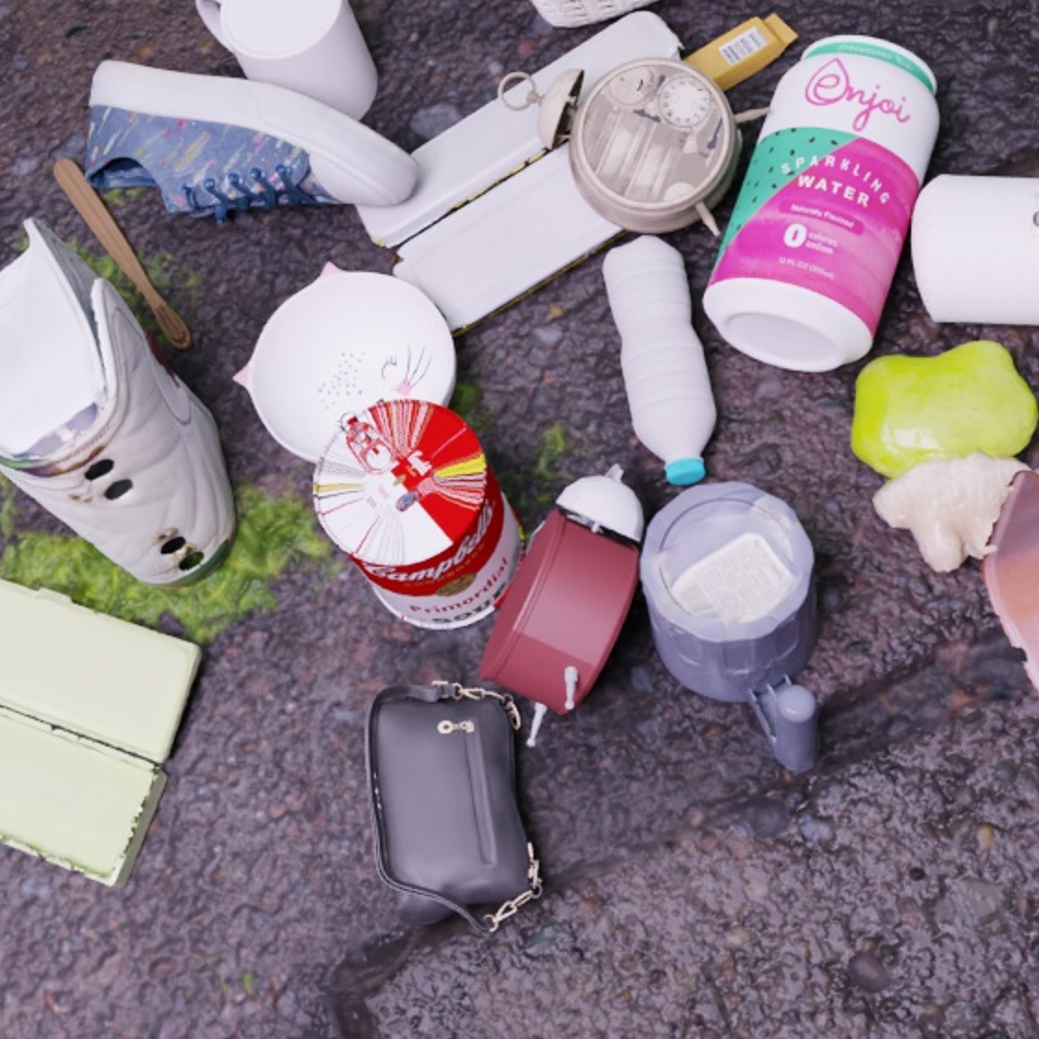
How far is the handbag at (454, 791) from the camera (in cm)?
84.3
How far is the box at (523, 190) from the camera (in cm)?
97.2
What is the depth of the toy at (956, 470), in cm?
85.6
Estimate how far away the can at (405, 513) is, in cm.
87.1
